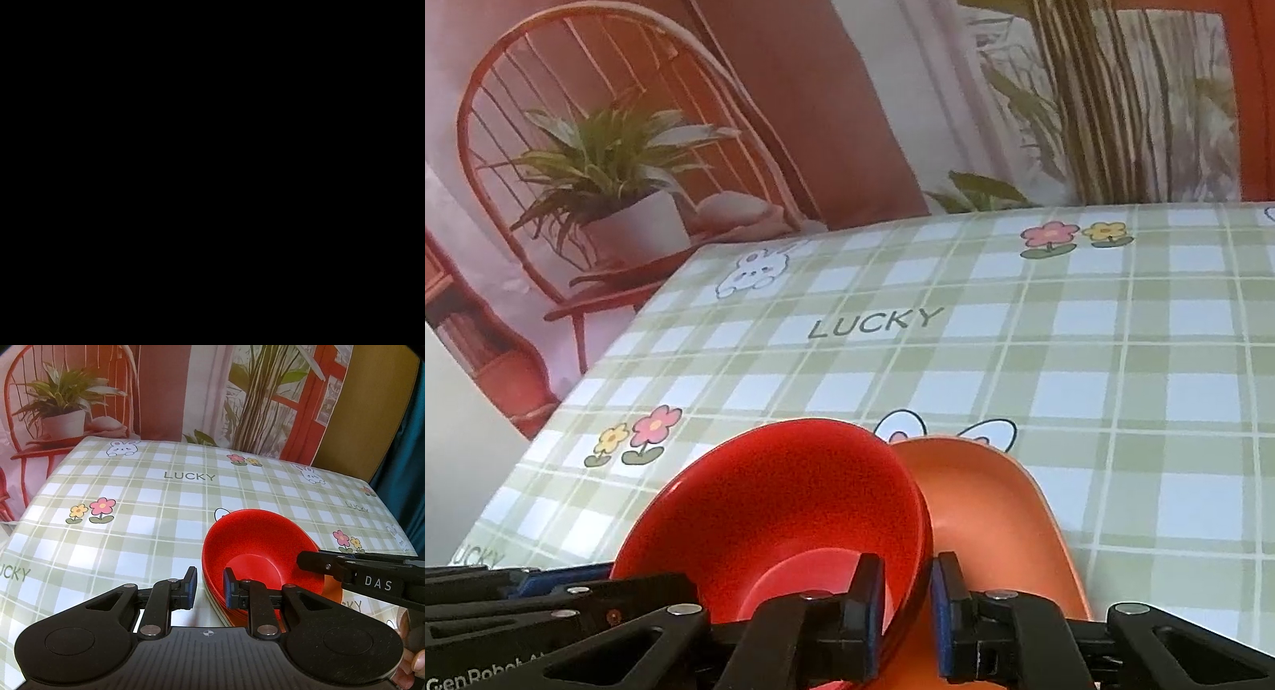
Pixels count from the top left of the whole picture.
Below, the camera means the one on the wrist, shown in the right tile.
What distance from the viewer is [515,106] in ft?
1.845

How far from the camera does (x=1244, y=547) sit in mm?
184

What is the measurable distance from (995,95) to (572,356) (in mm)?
713

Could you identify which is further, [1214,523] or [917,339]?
[917,339]

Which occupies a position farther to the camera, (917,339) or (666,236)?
(666,236)

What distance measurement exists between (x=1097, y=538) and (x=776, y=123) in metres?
0.464

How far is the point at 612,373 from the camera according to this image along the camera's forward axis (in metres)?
0.505

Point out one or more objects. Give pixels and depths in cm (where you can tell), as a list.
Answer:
- orange plate [989,532]
- red bowl [780,499]: 21.5 cm

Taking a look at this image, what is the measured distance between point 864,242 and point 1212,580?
1.288 ft

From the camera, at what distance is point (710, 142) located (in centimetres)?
57.1

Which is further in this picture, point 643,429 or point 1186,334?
point 643,429

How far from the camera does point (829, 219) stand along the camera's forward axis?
2.012ft

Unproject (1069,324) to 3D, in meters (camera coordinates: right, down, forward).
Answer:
(0.124, -0.014, 0.328)

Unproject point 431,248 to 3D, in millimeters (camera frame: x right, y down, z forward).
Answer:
(-634, -167, 740)

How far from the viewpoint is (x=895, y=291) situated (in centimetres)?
42.7

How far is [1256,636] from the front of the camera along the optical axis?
15.6 cm

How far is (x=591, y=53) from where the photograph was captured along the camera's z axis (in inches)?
19.93

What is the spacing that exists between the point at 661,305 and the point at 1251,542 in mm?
530
